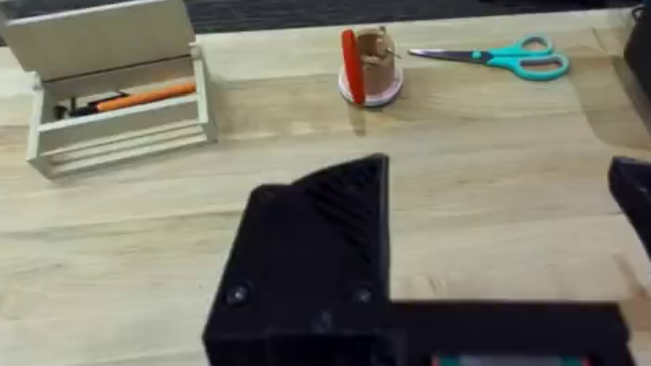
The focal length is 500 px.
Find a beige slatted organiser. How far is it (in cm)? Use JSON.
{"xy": [99, 50], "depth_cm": 56.8}
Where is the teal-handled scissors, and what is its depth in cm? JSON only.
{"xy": [528, 52], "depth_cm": 66.2}
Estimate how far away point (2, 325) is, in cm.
46.4
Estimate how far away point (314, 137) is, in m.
0.590
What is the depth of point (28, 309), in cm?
47.2
